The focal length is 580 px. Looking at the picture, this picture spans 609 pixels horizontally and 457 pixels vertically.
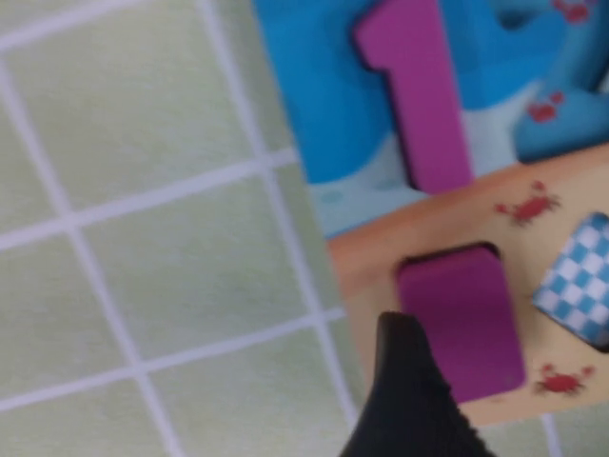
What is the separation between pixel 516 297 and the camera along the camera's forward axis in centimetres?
13.4

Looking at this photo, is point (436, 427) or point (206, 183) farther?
point (206, 183)

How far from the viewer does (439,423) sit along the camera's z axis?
71 mm

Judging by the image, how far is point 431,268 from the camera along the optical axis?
0.413 feet

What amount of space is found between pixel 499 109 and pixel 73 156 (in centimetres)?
9.5

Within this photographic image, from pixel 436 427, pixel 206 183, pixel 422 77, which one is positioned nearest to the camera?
pixel 436 427

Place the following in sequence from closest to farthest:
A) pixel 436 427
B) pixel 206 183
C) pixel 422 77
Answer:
1. pixel 436 427
2. pixel 422 77
3. pixel 206 183

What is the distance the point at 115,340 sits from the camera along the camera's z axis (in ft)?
0.482

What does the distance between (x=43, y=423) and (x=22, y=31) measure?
0.323ft

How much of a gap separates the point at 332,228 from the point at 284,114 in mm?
28

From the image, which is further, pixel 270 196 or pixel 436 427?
pixel 270 196

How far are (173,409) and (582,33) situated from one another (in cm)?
12.9

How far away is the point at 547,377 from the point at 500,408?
1.4cm

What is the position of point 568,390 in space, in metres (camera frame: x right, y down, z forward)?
(0.063, 0.038, 0.141)

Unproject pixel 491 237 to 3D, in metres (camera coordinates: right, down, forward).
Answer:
(0.041, 0.001, 0.130)

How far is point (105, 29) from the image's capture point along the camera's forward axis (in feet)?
0.413

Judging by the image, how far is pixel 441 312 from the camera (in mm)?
128

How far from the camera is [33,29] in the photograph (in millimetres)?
126

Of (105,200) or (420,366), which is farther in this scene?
(105,200)

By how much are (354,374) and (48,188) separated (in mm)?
87

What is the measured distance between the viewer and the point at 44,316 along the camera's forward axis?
146mm

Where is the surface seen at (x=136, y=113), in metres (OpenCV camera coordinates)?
(-0.038, -0.027, 0.131)

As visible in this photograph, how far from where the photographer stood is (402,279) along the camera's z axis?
0.416ft
